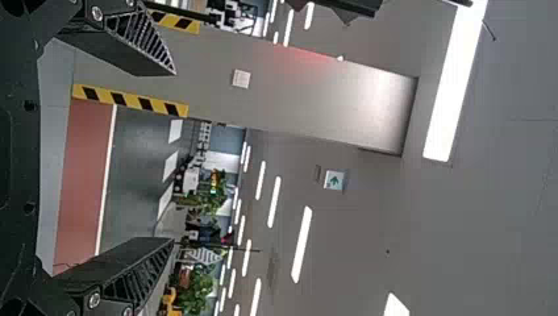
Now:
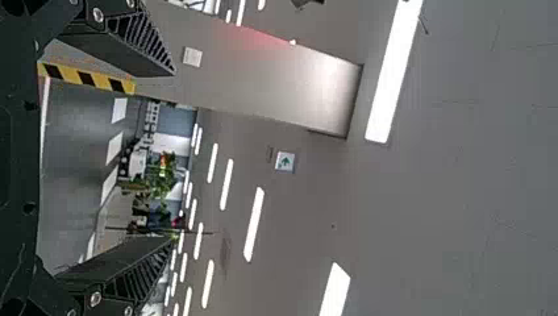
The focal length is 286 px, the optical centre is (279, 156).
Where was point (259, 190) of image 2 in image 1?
[307, 209]
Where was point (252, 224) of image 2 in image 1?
[299, 244]
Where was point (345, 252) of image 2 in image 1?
[401, 281]
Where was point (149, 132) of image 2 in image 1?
[202, 150]
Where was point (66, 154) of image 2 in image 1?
[128, 173]
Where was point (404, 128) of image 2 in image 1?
[470, 145]
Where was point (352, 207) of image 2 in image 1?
[409, 232]
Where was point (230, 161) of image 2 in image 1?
[278, 179]
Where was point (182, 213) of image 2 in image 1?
[231, 229]
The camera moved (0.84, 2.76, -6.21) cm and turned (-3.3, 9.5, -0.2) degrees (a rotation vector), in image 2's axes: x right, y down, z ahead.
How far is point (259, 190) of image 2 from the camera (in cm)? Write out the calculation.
In image 1: (307, 209)
Lens distortion: small
With the camera's turn undone = (307, 209) rotated by (3.3, -9.5, 0.2) degrees = (259, 192)
Parallax in y = 192 - 190 = 2 px, too small to triangulate
Depth ≈ 482.9 cm
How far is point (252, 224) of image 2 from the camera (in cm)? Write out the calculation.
In image 1: (299, 244)
Lens distortion: small
With the camera's turn undone = (299, 244) rotated by (3.3, -9.5, 0.2) degrees = (251, 226)
Parallax in y = 226 - 224 = 2 px, too small to triangulate
Depth ≈ 488.5 cm
